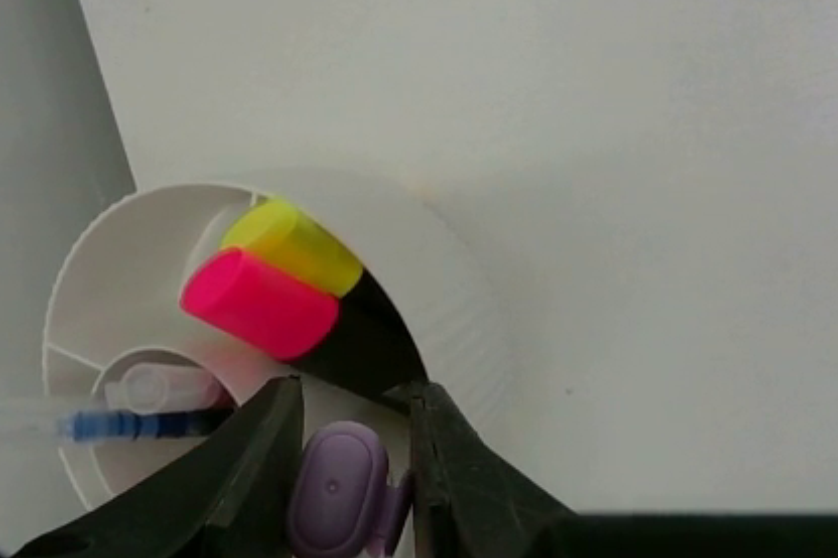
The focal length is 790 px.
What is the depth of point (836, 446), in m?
0.257
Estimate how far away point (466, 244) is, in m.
0.287
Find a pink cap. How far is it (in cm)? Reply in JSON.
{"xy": [242, 295], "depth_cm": 19.9}
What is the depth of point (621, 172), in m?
0.267
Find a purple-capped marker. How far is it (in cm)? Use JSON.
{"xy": [341, 492], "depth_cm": 12.2}
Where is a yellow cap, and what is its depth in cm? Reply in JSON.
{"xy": [272, 230], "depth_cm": 20.9}
